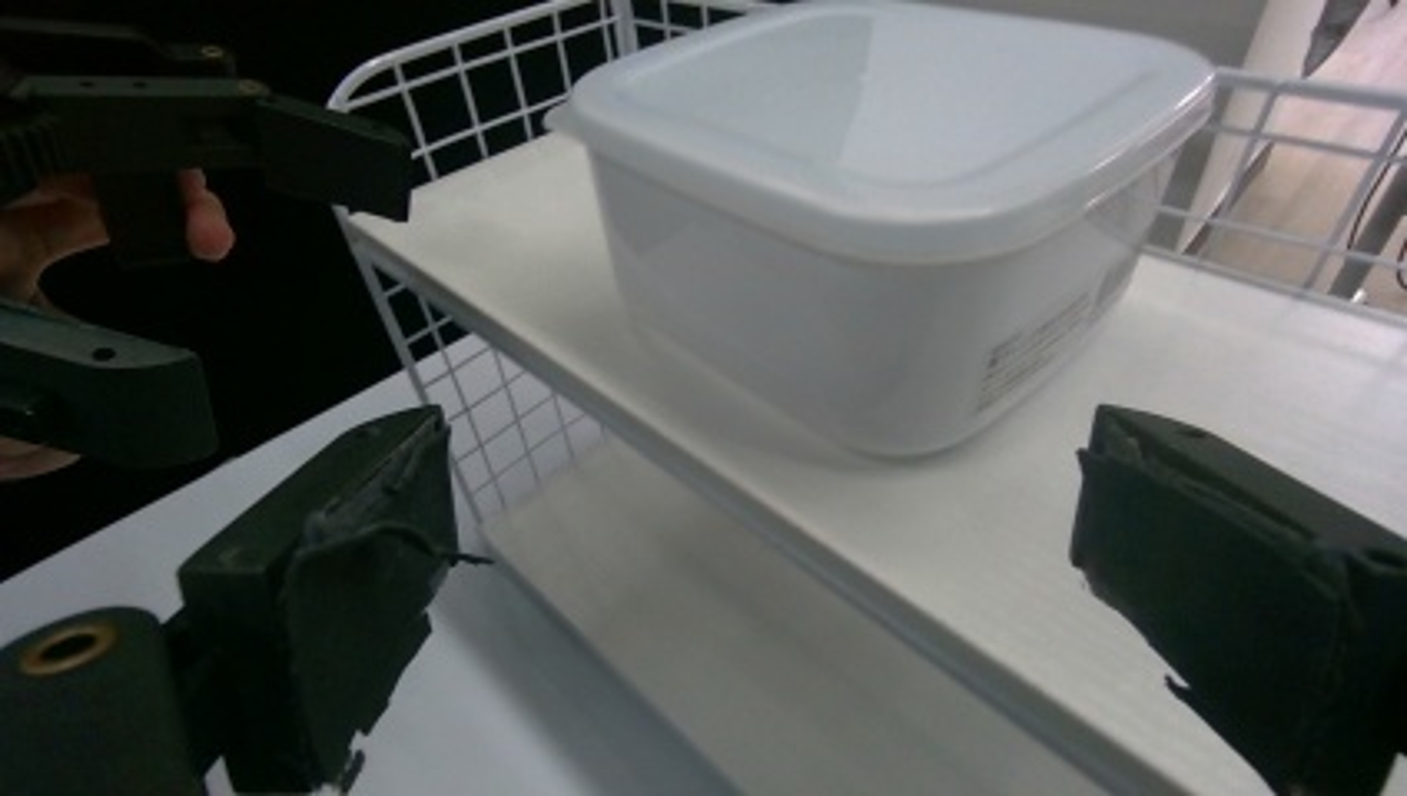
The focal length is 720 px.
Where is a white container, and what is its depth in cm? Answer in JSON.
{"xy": [881, 167], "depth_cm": 13.7}
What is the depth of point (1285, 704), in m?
0.065
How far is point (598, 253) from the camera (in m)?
0.242
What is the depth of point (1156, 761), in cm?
11.0
